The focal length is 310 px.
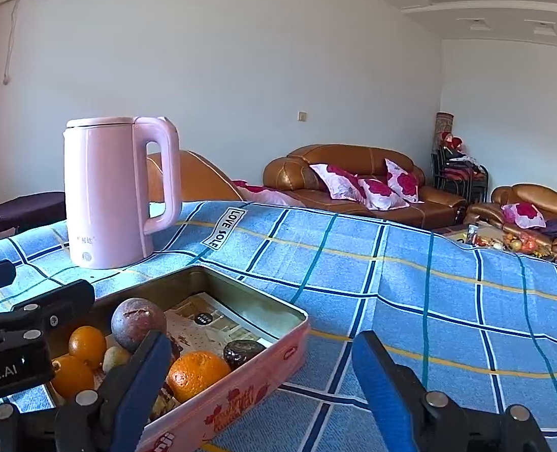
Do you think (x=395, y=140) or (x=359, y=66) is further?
(x=395, y=140)

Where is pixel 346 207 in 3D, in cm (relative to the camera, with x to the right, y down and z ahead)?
(47.0, -13.0, 213.9)

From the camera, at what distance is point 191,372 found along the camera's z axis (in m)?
0.187

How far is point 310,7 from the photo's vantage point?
2.527m

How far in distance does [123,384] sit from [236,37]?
274.5 centimetres

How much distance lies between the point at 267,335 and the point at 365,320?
105 mm

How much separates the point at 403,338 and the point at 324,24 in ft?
10.608

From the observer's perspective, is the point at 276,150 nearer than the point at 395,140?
Yes

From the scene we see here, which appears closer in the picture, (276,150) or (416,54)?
(276,150)

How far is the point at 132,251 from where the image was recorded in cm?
41.8

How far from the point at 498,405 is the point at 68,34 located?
266.8 centimetres

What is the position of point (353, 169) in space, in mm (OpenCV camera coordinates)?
(705, -533, 2842)

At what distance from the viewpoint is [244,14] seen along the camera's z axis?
223.2cm

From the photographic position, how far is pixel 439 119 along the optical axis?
393.6 centimetres

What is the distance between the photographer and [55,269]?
368 mm

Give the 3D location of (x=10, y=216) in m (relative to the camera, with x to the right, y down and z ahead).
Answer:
(-1.473, -0.093, 1.253)

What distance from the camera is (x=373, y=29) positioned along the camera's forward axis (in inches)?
117.58

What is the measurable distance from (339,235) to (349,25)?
3.297m

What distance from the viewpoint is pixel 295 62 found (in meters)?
2.611

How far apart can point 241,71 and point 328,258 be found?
2.401 metres

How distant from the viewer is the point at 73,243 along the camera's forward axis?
39.1cm

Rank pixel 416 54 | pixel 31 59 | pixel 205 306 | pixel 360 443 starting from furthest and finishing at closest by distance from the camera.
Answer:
1. pixel 416 54
2. pixel 31 59
3. pixel 205 306
4. pixel 360 443

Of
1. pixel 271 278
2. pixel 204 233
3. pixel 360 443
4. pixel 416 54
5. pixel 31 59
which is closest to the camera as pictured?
pixel 360 443
